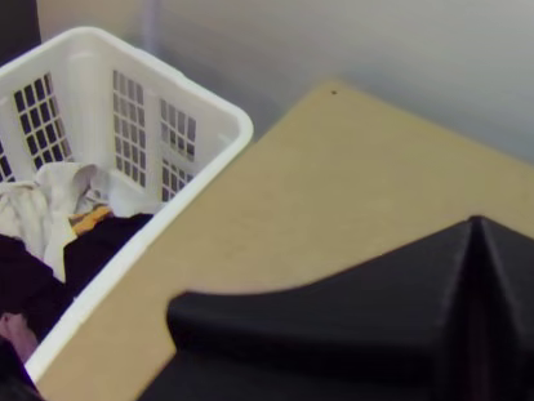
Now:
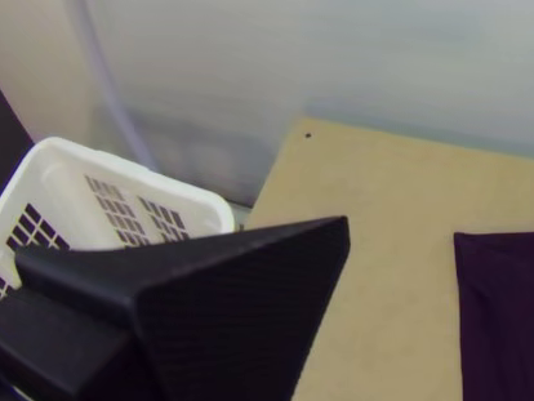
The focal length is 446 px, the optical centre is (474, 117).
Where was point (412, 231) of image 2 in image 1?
[407, 180]
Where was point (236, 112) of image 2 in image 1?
[265, 71]
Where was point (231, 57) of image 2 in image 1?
[283, 17]
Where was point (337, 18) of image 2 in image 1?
[389, 5]
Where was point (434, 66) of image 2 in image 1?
[454, 65]
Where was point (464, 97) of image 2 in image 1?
[472, 99]
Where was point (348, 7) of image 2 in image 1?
out of view
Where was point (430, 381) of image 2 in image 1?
hidden
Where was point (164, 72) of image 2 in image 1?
[213, 17]
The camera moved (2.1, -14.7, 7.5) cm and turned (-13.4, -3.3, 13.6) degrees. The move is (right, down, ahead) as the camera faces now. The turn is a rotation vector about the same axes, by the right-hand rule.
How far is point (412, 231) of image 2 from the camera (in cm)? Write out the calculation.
In image 1: (407, 180)
Lens distortion: small
Without the rotation = (407, 180) rotated by (13.4, 3.3, -13.6) degrees = (438, 87)
Disparity in y = 87 - 231 = -144 px
Pixels from centre = 87 - 117 = -30 px
Depth = (focal length * move down - pixels from centre * move ahead) / disparity = (446 * (-14.7) - (-30) * 7.5) / (-144) = (-6556.2 - (-225)) / (-144) = -6331.2 / (-144) = 44.0 cm
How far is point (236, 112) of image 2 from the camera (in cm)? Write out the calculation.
In image 1: (265, 71)
Lens distortion: too large to triangulate
Depth ≈ 60.3 cm
